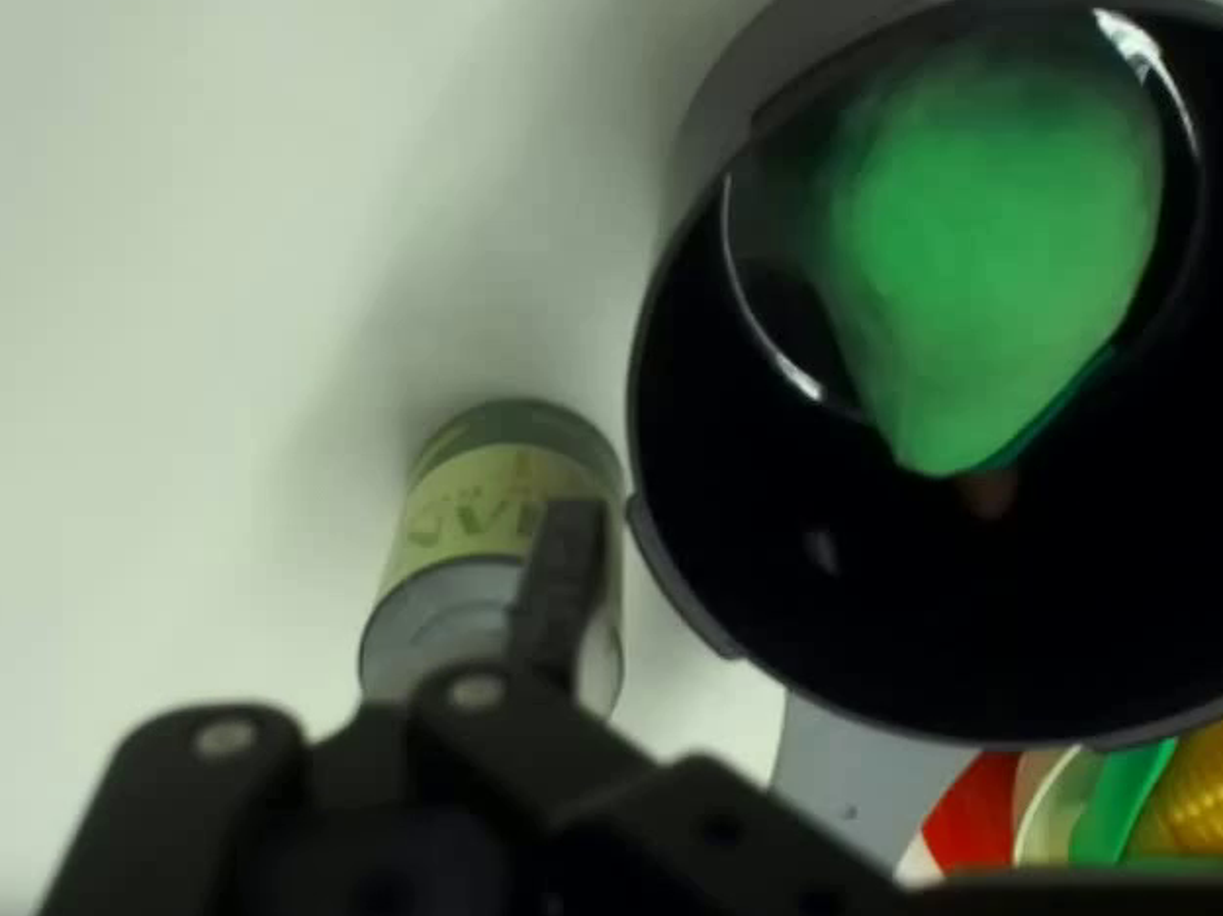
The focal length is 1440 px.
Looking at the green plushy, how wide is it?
1.9 inches.
